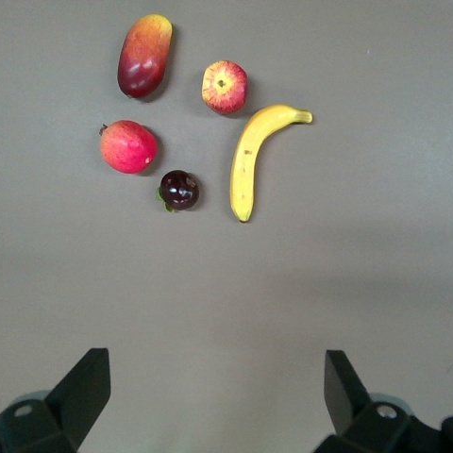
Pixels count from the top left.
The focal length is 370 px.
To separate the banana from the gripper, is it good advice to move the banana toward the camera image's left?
No
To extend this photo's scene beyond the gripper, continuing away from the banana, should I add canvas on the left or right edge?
Left
